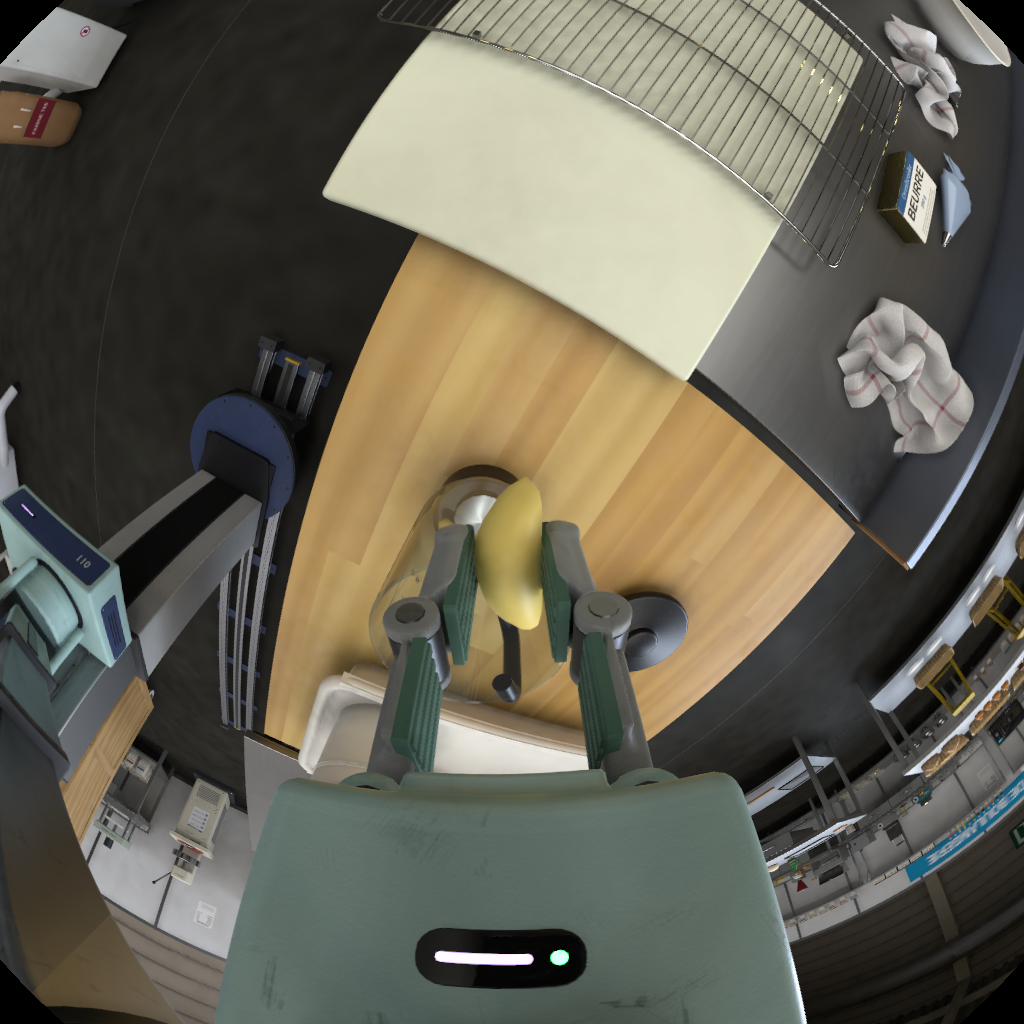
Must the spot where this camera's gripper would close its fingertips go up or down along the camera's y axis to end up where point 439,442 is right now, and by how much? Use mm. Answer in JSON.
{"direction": "up", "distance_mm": 93}

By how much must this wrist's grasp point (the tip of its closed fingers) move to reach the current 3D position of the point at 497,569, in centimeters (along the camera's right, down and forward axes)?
(-0.3, -0.3, -0.7)

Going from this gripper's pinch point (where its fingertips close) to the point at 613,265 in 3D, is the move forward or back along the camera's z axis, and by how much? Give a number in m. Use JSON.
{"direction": "forward", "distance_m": 0.169}

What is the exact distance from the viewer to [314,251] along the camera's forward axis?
102.5 centimetres

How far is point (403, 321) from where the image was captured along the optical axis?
14.02 inches

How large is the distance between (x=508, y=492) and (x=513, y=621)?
4.8 cm

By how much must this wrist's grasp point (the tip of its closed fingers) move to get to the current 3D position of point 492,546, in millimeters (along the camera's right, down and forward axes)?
(-5, -10, -7)

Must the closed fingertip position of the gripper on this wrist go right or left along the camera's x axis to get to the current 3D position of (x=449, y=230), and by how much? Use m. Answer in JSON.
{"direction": "left", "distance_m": 0.052}

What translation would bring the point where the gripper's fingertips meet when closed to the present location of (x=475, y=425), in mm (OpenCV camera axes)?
(-36, -109, 272)

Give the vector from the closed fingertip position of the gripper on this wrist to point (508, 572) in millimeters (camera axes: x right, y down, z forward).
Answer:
(0, -2, -6)

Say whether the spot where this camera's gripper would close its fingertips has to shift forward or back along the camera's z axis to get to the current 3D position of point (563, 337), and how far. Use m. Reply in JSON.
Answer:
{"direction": "forward", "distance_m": 0.232}

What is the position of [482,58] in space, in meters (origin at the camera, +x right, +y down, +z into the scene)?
(-0.026, -0.405, 0.202)

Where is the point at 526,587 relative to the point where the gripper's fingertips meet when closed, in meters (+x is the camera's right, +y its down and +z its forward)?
(0.006, 0.004, 0.001)

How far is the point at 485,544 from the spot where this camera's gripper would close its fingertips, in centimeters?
1.4

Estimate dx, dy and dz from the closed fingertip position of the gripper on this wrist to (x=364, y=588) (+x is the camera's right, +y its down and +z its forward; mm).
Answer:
(-191, 78, 369)

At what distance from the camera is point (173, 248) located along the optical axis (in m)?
0.94

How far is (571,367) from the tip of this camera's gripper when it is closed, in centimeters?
30.0

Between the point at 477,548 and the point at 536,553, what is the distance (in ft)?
0.07

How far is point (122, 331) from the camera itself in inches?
41.38
